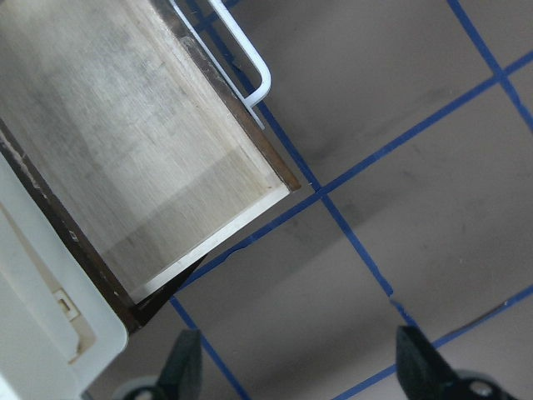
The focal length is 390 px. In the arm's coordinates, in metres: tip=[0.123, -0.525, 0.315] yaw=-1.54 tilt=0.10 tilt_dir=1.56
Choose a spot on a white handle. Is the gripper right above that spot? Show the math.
White handle: at (245, 41)
Spot straight below the gripper: (304, 224)
Error right in the picture ≈ -0.043 m
Error up in the picture ≈ 0.170 m
Picture right, in the arm's axes = (cos(yaw), sin(yaw)) = (cos(-1.54), sin(-1.54)) = (0.031, -1.000)
Picture up, in the arm's axes = (-sin(yaw), cos(yaw)) = (1.000, 0.031)
Move = error right × picture right + error up × picture up = -0.043 × (0.031, -1.000) + 0.170 × (1.000, 0.031) = (0.169, 0.048) m
New position = tip + move = (0.123, -0.525) + (0.169, 0.048) = (0.292, -0.477) m
Length of the move = √(0.169² + 0.048²) = 0.176 m
Lined up (within 0.02 m)? 0.176 ≥ 0.02, so no
